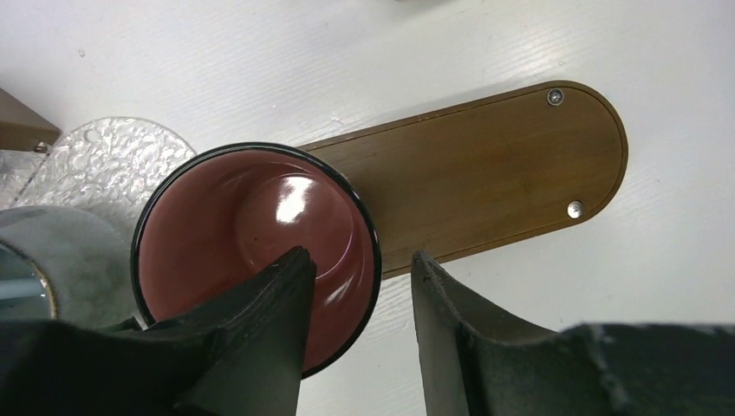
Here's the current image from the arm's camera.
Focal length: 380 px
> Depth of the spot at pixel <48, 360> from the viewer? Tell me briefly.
It's 3.3 centimeters away.
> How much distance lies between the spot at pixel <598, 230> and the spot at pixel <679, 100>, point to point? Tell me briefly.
Around 11.8 centimeters.
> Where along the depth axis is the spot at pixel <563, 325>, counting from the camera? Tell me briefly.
It's about 29.6 centimeters away.
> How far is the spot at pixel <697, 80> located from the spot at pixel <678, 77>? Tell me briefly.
~1.6 centimeters
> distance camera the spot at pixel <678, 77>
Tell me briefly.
It's 28.6 centimeters away.
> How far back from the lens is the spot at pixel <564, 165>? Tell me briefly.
25.8 centimeters.
